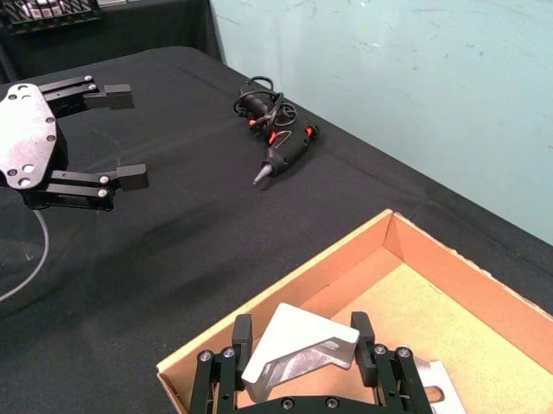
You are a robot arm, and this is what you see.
What is the distance between the camera and the spot at pixel (79, 185)?
0.21 m
depth of the spot at pixel (203, 105) relative to the spot at pixel (298, 366), how much more
0.33 m
Does the camera see the spot at pixel (175, 363) at a greater distance than the spot at pixel (448, 354)?
no
From where this photo was taken, how far away is the spot at pixel (226, 166)?
0.38 m
So how far away from us is the spot at pixel (282, 54) in this picture?
0.87 m
